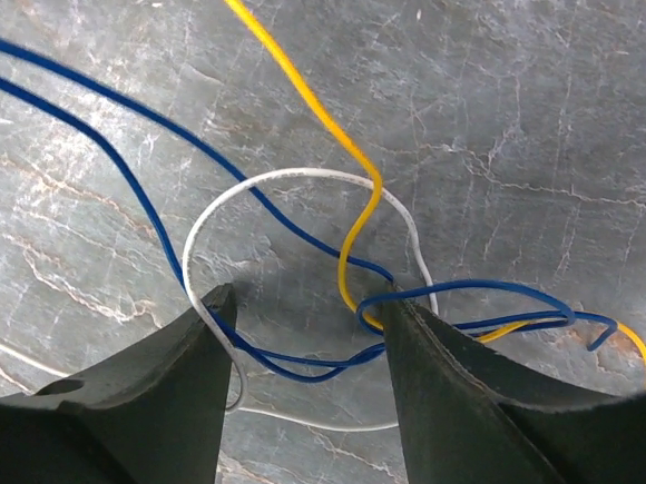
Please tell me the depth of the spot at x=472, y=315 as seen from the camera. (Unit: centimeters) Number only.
15.6

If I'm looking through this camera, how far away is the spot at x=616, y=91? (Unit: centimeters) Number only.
13.8

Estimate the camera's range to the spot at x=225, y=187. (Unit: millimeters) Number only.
145

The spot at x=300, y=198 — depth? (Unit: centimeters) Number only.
14.6

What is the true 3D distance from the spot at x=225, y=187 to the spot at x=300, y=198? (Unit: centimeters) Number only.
2.3

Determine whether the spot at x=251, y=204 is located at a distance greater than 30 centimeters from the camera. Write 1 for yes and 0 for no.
0

